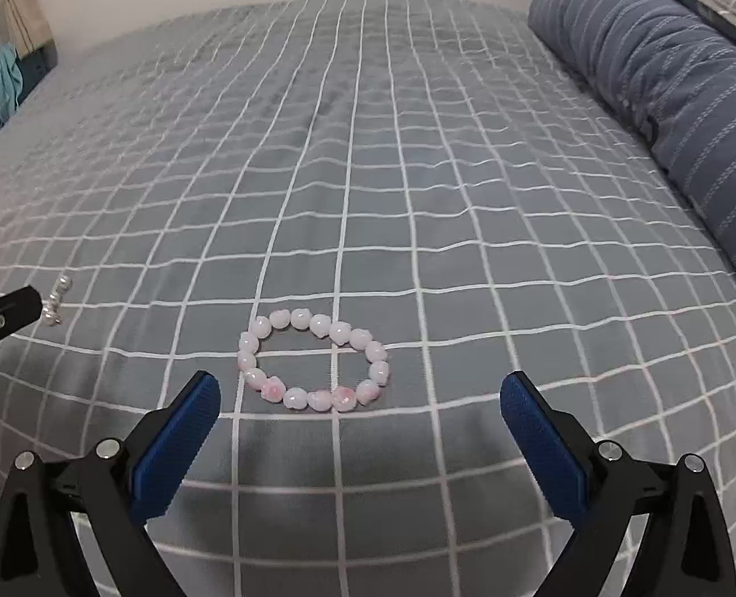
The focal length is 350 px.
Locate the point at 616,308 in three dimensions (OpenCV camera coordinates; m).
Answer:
(0.173, 0.009, 0.199)

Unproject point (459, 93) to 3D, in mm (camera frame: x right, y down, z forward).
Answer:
(126, -279, 406)

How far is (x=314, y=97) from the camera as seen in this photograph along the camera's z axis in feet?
1.27

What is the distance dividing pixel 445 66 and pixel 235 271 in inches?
19.07

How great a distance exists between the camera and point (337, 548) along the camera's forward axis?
0.13 m

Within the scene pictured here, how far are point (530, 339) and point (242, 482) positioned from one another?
0.17m

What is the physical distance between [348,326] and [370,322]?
15 millimetres

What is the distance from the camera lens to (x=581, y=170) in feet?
1.01

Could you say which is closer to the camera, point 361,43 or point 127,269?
point 127,269

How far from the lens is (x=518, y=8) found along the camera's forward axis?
2.096 ft

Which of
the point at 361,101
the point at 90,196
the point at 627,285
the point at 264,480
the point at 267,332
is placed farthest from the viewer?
the point at 361,101

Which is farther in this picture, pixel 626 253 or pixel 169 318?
pixel 626 253

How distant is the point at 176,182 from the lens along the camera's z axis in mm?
283

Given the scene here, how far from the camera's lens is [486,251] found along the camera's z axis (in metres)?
0.23

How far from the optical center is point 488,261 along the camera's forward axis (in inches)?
8.91

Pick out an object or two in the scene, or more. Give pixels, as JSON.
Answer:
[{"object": "round pink-and-white bead bracelet", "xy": [314, 361]}]

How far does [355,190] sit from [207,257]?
127 millimetres

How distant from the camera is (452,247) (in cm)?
23.4
